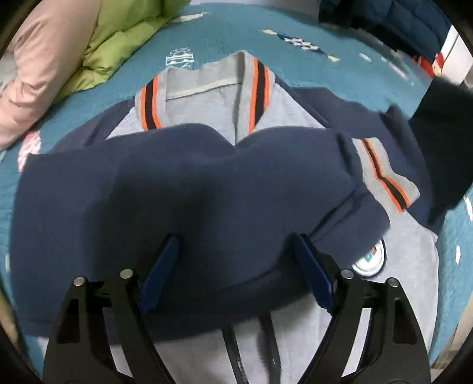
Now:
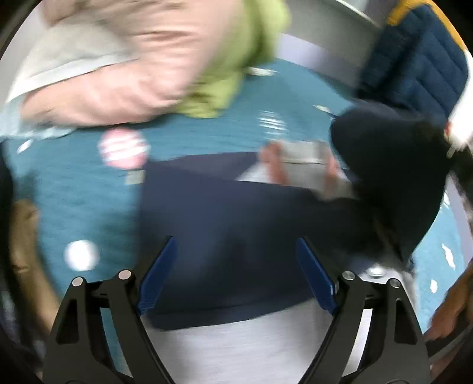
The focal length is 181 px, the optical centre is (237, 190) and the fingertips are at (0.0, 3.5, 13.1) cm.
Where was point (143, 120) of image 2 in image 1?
[38, 117]
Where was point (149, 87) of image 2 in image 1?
[26, 85]
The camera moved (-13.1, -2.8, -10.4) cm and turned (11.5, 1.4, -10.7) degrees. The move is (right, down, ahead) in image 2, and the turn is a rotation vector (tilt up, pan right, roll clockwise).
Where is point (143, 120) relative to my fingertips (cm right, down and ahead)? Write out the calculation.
Match in image 1: (38, 117)
Lens distortion: too large to triangulate
Depth by eye ≈ 24.3 cm
Right of the camera ≈ -14.8 cm
Down from the camera ≈ -11.1 cm
From the fingertips = (right, down, depth) − fingertips = (-14.8, -11.1, 24.3) − (0.0, 3.5, 13.1) = (-14.8, -14.6, 11.2) cm
Would closing now pinch that exact spot? no
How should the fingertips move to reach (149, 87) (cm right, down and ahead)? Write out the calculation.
Match in image 1: (26, 85)
Lens distortion: too large to triangulate
Depth by eye ≈ 19.3 cm
Right of the camera ≈ -11.7 cm
Down from the camera ≈ -13.9 cm
From the fingertips = (right, down, depth) − fingertips = (-11.7, -13.9, 19.3) − (0.0, 3.5, 13.1) = (-11.7, -17.4, 6.2) cm
Would closing now pinch that exact spot? no
